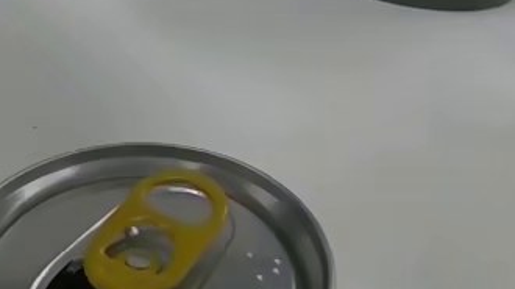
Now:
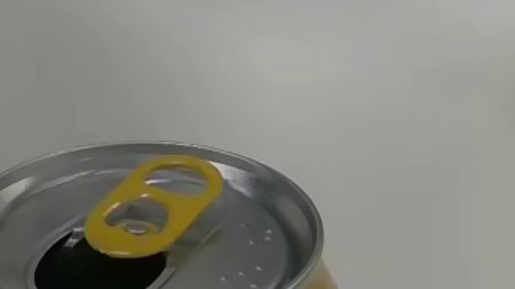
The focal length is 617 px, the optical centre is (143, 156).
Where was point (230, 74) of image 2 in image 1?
[228, 114]
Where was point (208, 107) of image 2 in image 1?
[206, 139]
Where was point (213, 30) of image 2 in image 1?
[206, 78]
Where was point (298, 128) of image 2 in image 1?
[311, 165]
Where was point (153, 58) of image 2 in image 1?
[141, 95]
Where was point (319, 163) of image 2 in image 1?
[339, 197]
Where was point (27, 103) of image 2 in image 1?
out of view
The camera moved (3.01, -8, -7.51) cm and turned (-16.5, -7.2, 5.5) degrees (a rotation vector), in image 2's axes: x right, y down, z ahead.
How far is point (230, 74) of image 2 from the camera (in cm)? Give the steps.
In image 1: (228, 114)
Lens distortion: small
Without the rotation = (228, 114) rotated by (16.5, 7.2, -5.5) degrees = (304, -90)
Parallax in y = -90 - 74 = -164 px
Pixels from centre = -90 - 156 = -246 px
Depth = (focal length × move down - pixels from centre × move ahead) / parallax = (617 × (-8) - (-246) × (-7.51)) / (-164) = (-4936 - 1847.46) / (-164) = -6783.46 / (-164) = 41.4 cm
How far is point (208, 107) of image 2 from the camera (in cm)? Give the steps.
In image 1: (206, 139)
Lens distortion: small
Without the rotation = (206, 139) rotated by (16.5, 7.2, -5.5) degrees = (281, -58)
Parallax in y = -58 - 107 = -165 px
Pixels from centre = -58 - 156 = -214 px
Depth = (focal length × move down - pixels from centre × move ahead) / parallax = (617 × (-8) - (-214) × (-7.51)) / (-165) = (-4936 - 1607.14) / (-165) = -6543.14 / (-165) = 39.7 cm
